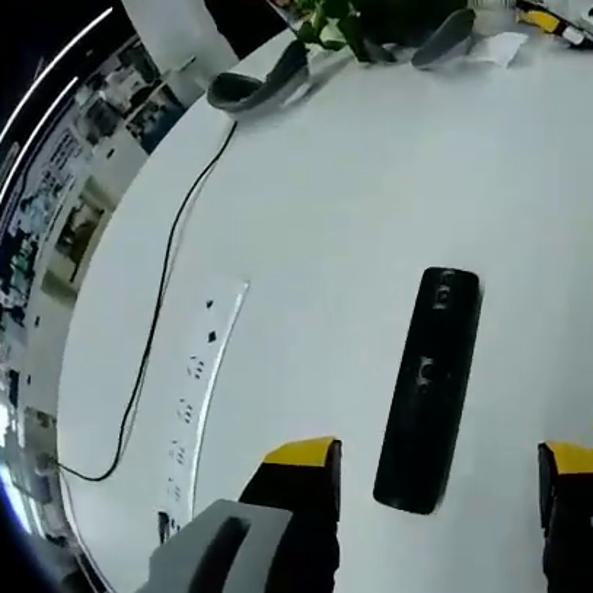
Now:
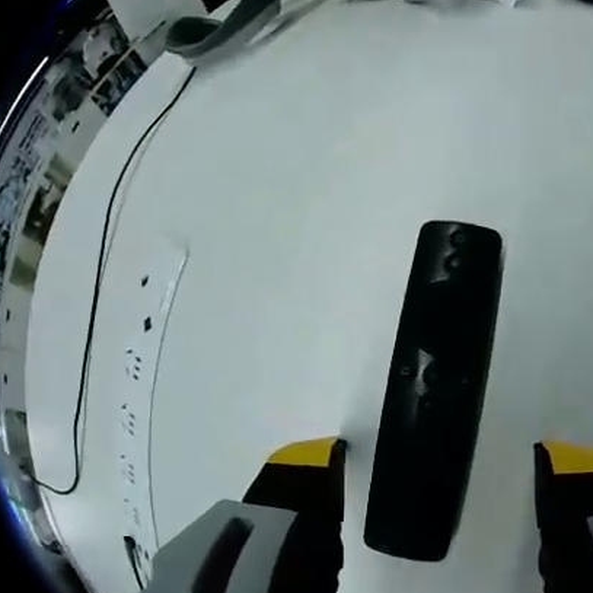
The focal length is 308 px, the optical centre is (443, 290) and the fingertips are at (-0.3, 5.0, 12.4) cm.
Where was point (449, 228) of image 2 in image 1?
[442, 272]
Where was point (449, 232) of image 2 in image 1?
[442, 275]
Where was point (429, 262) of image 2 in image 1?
[426, 293]
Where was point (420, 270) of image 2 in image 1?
[420, 299]
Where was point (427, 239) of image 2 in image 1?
[427, 280]
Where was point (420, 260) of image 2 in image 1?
[420, 291]
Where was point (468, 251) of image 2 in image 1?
[454, 289]
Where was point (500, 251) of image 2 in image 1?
[478, 291]
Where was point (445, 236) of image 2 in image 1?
[439, 278]
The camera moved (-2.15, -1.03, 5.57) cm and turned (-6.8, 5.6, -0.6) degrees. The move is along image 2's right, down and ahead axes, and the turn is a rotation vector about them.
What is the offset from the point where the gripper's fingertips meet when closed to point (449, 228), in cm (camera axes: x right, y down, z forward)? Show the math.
Same point in image 1: (442, 272)
Lens distortion: small
With the camera's turn undone = (442, 272) rotated by (6.8, -5.6, 0.6) degrees = (412, 235)
Shift in x = 412 - 449 = -37 px
Pixels from centre = 412 - 443 = -31 px
Depth = (focal length · move right - pixels from centre · move ahead) / shift = (308 · (-2.15) - (-31) · 5.57) / (-37) = (-662.2 - (-172.67)) / (-37) = -489.53 / (-37) = 13.2 cm
Right of the camera = (x - centre x) · depth / focal length = (449 - 443) · 13.2 / 308 = 0.3 cm
Down from the camera = (y - centre y) · depth / focal length = (228 - 290) · 13.2 / 308 = -2.7 cm
Offset = (right, down, depth) - fingertips = (0.3, -2.7, 13.2) - (-0.3, 5.0, 12.4) = (0.6, -7.7, 0.8) cm
Between the fingers? no
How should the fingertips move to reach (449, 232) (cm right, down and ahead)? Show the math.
Same point in image 1: (442, 275)
Lens distortion: small
With the camera's turn undone = (442, 275) rotated by (6.8, -5.6, 0.6) degrees = (412, 238)
Shift in x = 412 - 449 = -37 px
Pixels from centre = 412 - 443 = -31 px
Depth = (focal length · move right - pixels from centre · move ahead) / shift = (308 · (-2.15) - (-31) · 5.57) / (-37) = (-662.2 - (-172.67)) / (-37) = -489.53 / (-37) = 13.2 cm
Right of the camera = (x - centre x) · depth / focal length = (449 - 443) · 13.2 / 308 = 0.3 cm
Down from the camera = (y - centre y) · depth / focal length = (232 - 290) · 13.2 / 308 = -2.5 cm
Offset = (right, down, depth) - fingertips = (0.3, -2.5, 13.2) - (-0.3, 5.0, 12.4) = (0.6, -7.5, 0.8) cm
Between the fingers? no
